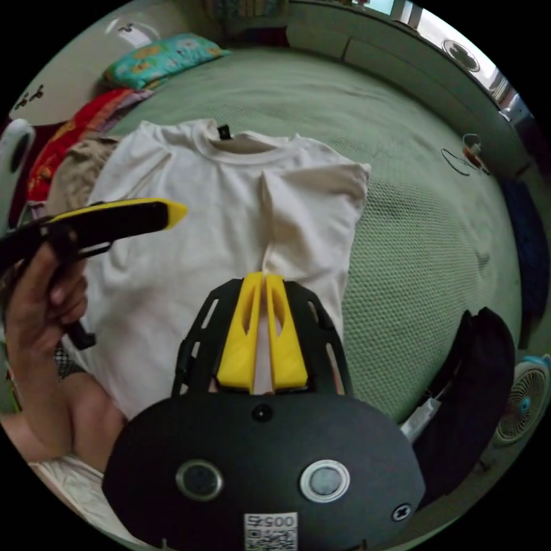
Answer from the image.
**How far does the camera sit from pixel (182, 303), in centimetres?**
20

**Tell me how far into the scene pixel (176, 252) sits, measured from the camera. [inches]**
8

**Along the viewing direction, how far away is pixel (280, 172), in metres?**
0.23

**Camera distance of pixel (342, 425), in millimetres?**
39

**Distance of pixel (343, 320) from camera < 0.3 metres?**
yes

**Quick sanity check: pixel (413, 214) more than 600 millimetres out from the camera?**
no

